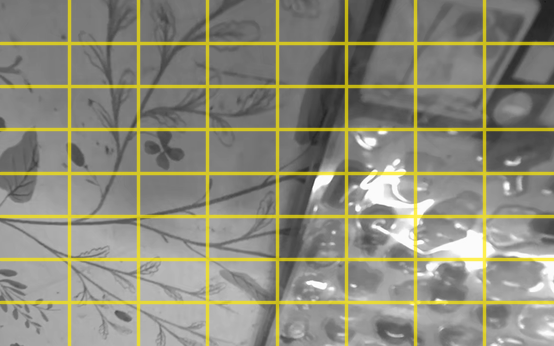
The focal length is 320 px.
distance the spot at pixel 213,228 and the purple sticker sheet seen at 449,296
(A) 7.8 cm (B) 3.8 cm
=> (A)
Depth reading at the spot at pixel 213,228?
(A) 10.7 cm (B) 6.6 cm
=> (A)
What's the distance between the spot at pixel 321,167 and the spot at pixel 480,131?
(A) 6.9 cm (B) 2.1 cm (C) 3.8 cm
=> (C)
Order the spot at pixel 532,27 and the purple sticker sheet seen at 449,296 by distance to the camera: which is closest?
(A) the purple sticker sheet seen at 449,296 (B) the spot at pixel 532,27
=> (B)
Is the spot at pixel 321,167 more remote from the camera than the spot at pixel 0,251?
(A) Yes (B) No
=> (B)
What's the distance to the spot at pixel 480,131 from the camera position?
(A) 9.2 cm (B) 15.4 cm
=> (A)
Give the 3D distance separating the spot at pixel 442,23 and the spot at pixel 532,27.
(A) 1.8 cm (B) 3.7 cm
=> (A)
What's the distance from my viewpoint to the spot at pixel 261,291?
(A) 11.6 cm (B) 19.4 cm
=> (A)
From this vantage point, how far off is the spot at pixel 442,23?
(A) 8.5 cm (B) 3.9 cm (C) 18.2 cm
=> (A)
